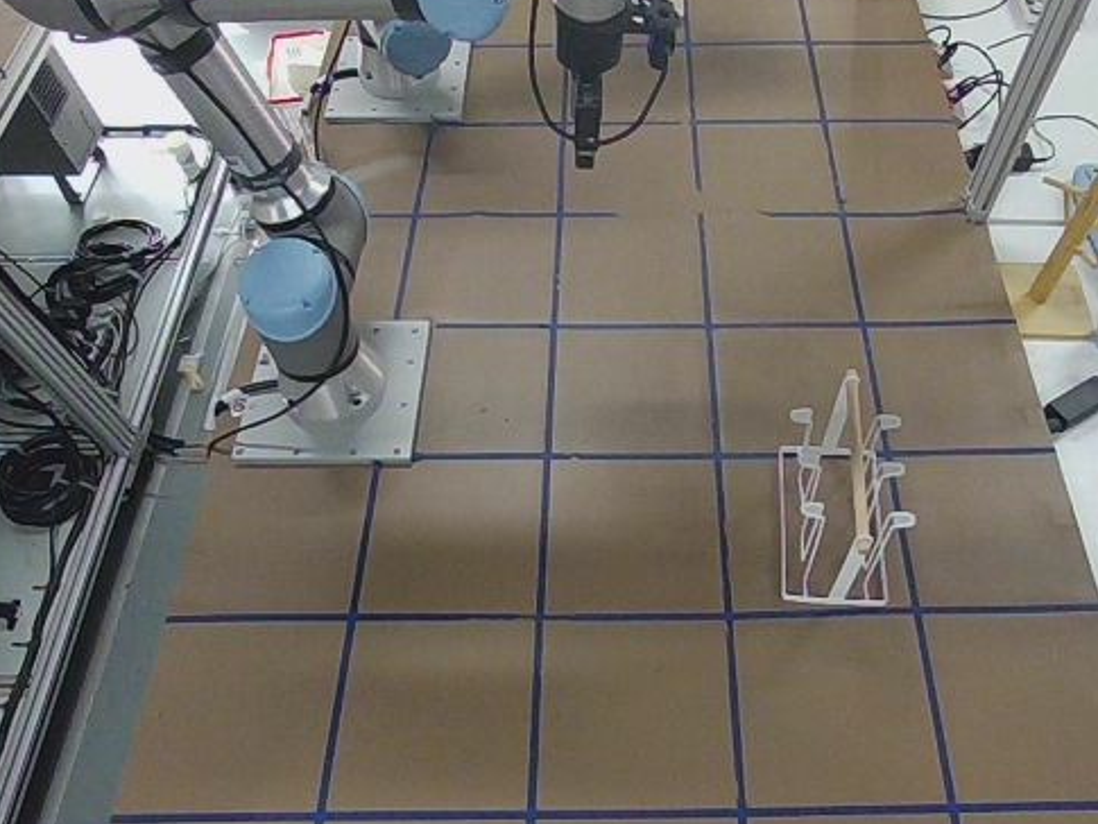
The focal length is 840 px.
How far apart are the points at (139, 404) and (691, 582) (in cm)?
162.5
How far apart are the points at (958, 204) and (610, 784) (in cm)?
109.6
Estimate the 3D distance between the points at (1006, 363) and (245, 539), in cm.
111.8
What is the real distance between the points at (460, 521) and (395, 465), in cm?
13.7
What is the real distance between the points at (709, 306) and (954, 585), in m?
0.559
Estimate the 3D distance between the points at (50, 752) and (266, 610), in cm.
110.4
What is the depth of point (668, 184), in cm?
145.4
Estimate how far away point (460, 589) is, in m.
1.080
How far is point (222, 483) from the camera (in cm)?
115.7
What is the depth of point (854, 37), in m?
1.660
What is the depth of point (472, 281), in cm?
134.4
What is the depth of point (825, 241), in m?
1.388
